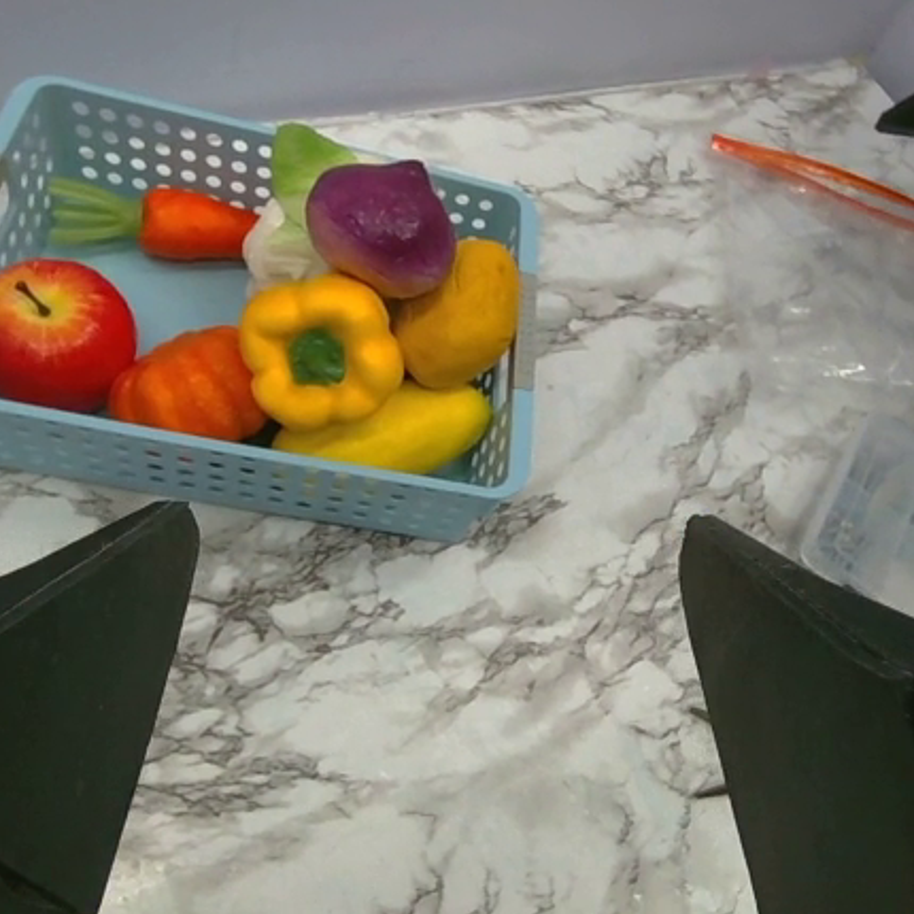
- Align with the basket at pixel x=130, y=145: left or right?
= left
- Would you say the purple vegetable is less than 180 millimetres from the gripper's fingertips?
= no
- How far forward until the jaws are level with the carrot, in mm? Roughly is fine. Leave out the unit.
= 324
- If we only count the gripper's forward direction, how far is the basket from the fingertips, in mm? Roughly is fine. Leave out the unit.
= 360
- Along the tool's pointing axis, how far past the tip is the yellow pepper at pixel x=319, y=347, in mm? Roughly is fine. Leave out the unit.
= 192
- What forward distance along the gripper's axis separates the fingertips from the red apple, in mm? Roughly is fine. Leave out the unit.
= 214
